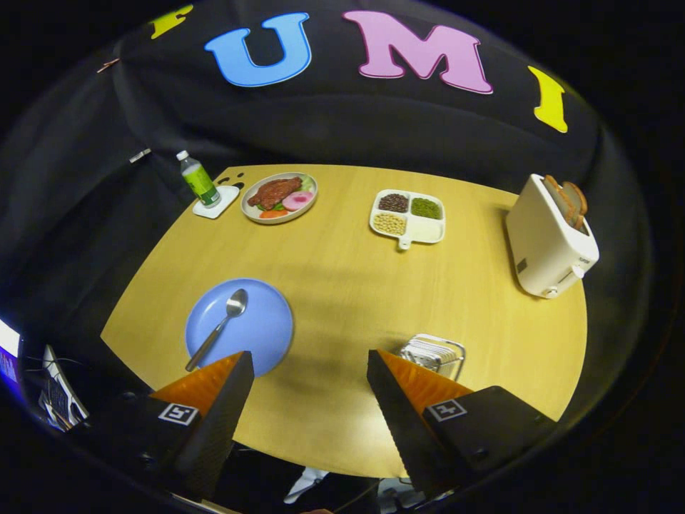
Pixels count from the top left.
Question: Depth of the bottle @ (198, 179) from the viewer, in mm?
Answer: 520 mm

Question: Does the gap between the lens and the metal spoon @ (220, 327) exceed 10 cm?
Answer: yes

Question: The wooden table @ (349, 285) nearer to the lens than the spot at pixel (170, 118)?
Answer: yes

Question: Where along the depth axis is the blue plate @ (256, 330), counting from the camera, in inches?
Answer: 13.8 in

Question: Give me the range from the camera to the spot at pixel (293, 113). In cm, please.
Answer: 55.8 cm

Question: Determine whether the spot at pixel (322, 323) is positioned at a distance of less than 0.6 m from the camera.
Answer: yes

